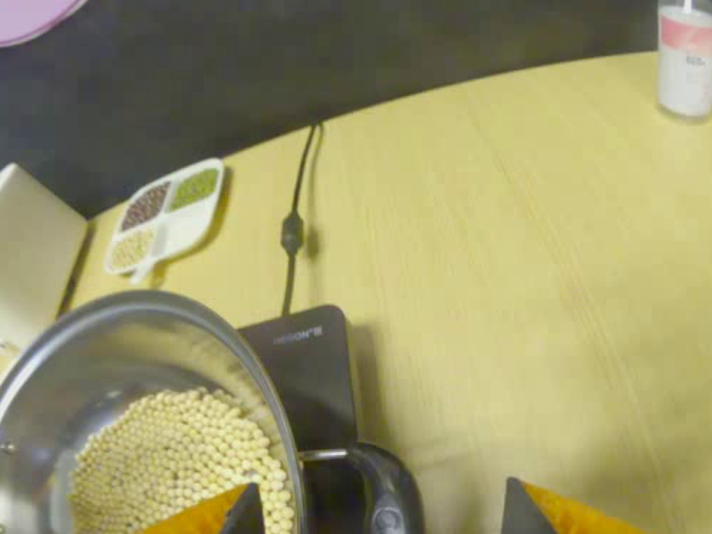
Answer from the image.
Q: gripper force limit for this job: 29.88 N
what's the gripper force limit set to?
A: 29.88 N
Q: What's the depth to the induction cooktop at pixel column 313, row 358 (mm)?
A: From the viewpoint of this photo, the induction cooktop at pixel column 313, row 358 is 257 mm away.
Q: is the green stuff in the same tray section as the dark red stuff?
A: no, they're in separate sections.
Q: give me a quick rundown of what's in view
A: a shiny pot full of small pale yellow beans or balls sits at the lower left, next to a black device with a cord running across a light wood-look table. behind it is a white divided tray with dark red, green and pale yellow contents, and a clear container with a pink and white label is at the top right. orange and dark gripper fingers poke in at the bottom edge, and there's a dark surface beyond the table.
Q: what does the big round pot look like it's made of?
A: it looks like shiny metal, probably stainless steel.
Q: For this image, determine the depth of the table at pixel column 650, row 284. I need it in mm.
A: The z-distance from the camera to the table at pixel column 650, row 284 is 263 mm.
